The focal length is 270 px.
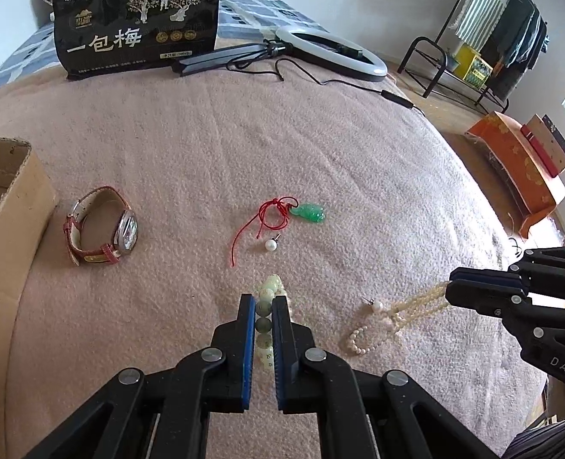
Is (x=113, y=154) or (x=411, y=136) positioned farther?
(x=411, y=136)

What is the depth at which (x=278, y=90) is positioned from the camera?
32.6cm

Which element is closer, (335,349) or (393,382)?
(393,382)

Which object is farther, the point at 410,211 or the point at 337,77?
the point at 337,77

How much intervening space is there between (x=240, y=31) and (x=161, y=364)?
631 millimetres

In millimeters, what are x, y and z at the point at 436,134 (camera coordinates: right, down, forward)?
(293, -179, 417)

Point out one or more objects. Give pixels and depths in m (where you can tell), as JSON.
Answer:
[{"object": "blanket", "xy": [174, 158], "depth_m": 0.220}, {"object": "pearl necklace", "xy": [384, 323]}]

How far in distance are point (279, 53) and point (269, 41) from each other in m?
0.031

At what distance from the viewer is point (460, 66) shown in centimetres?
136.0

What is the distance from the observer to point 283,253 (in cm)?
20.0

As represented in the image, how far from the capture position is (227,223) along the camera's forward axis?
200mm

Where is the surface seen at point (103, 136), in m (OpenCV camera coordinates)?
(-0.180, -0.097, 0.212)

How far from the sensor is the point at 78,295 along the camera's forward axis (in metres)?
0.139

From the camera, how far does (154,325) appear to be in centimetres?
14.7

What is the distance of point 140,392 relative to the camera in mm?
56

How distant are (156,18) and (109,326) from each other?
0.365 meters

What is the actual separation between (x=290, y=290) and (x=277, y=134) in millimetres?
170

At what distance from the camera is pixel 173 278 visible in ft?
0.546
